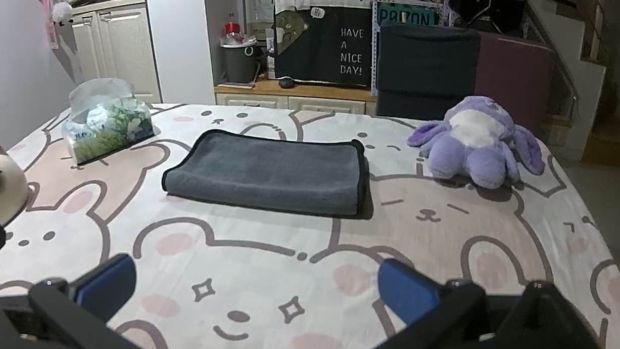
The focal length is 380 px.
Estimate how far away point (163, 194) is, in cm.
57.3
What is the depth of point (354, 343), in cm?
33.3
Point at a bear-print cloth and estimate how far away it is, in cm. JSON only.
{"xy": [231, 282], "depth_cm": 41.5}
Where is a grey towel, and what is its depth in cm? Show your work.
Pixel: (228, 168)
Edge pixels: (178, 165), (368, 180)
Size in pixels = √((368 − 178)² + (180 − 165)²) = 191 px
Physical size ≈ 30.2 cm
Distance from the camera = focal length × physical size ÷ size in pixels = 380 × 30.2 ÷ 191 = 60.1 cm
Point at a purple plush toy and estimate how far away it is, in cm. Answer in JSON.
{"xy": [475, 136], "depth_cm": 52.6}
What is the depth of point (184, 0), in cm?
217.8
